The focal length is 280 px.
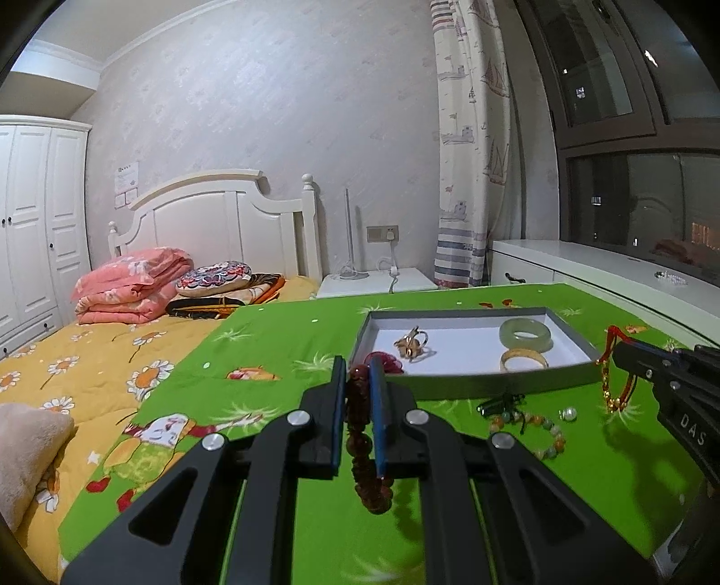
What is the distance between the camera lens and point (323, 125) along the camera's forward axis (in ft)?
4.365

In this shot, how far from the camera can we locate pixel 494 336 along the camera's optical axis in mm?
365

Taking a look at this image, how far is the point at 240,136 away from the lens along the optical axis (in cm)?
132.4

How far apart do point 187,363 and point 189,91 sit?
185.6 centimetres

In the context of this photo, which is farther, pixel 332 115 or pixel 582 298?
pixel 332 115

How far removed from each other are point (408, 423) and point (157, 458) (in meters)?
0.256

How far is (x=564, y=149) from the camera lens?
2.841 ft

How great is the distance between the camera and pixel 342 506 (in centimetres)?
15.0

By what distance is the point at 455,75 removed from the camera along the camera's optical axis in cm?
102.0

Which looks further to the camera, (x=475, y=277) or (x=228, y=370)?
(x=475, y=277)

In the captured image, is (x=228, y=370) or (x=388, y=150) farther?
(x=388, y=150)

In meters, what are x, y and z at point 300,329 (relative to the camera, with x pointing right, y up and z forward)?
(-0.099, -0.061, 0.454)

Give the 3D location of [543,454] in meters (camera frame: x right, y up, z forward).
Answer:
(0.147, -0.128, 0.157)

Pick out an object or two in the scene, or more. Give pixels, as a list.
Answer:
- dark red bead bracelet (362, 444)
- gold bangle (524, 360)
- mixed bead bracelet (533, 428)

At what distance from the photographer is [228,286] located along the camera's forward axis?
43.06 inches

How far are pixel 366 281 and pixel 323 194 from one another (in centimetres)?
53.9

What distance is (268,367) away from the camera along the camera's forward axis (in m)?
0.336

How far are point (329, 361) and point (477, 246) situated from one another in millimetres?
879
